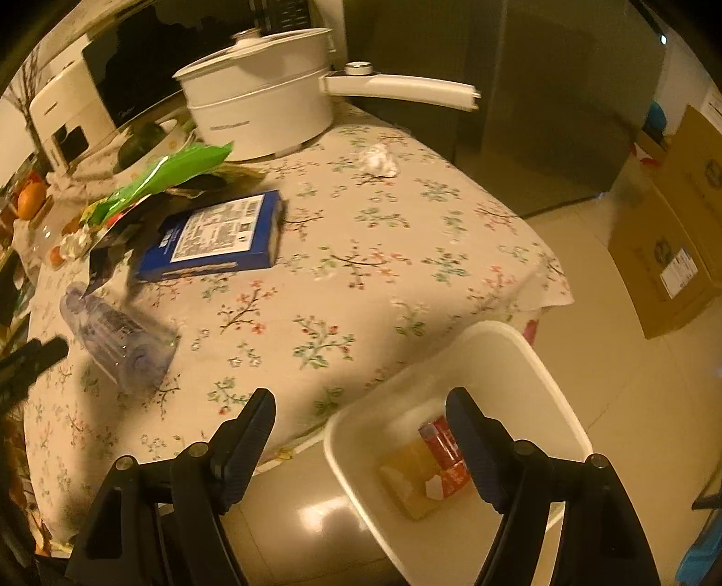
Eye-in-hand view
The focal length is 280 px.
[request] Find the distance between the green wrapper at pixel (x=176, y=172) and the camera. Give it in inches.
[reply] 8.2 inches or so.
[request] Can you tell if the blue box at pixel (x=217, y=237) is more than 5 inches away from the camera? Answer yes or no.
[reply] Yes.
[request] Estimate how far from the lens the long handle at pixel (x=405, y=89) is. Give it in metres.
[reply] Roughly 0.297 metres.
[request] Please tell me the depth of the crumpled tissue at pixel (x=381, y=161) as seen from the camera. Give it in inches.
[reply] Maybe 12.0 inches.
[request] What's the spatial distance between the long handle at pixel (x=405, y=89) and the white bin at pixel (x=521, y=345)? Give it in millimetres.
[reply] roughly 339 millimetres
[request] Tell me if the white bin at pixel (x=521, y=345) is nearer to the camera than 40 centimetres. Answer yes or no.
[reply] Yes.
